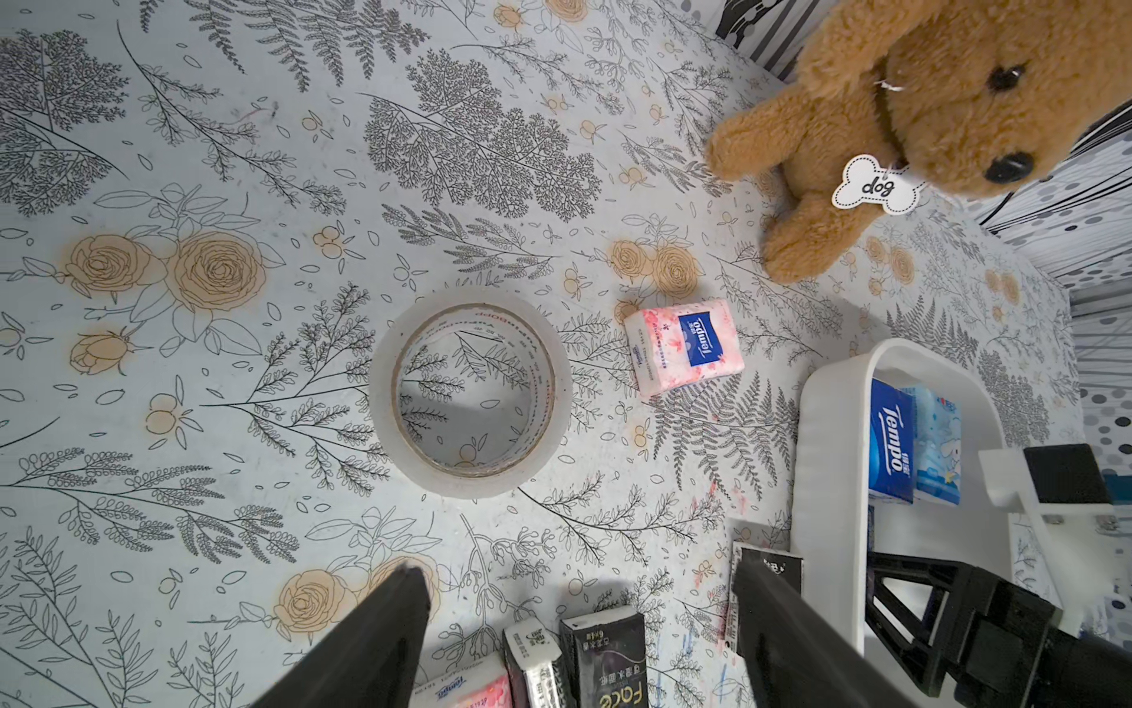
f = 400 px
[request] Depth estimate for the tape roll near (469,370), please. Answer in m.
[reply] about 0.239 metres
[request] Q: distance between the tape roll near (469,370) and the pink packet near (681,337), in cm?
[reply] about 13.7 centimetres
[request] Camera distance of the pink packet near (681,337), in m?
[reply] about 0.263 metres
